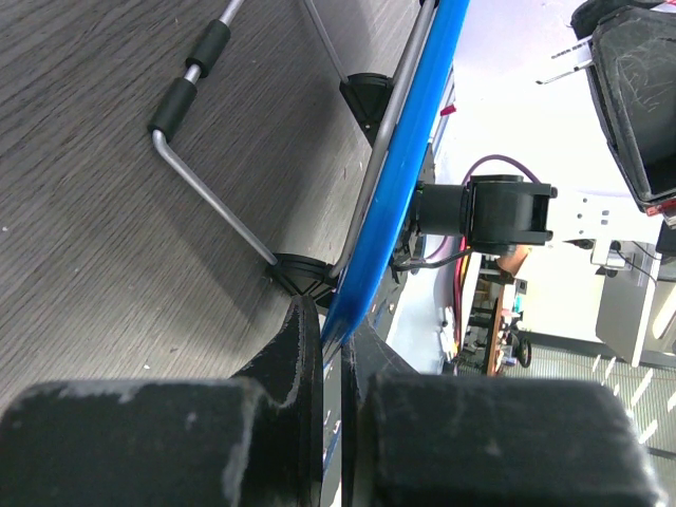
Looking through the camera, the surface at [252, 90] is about 22.1 cm away.
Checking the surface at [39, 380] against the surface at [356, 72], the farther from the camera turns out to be the surface at [356, 72].
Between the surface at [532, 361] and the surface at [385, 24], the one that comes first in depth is the surface at [385, 24].
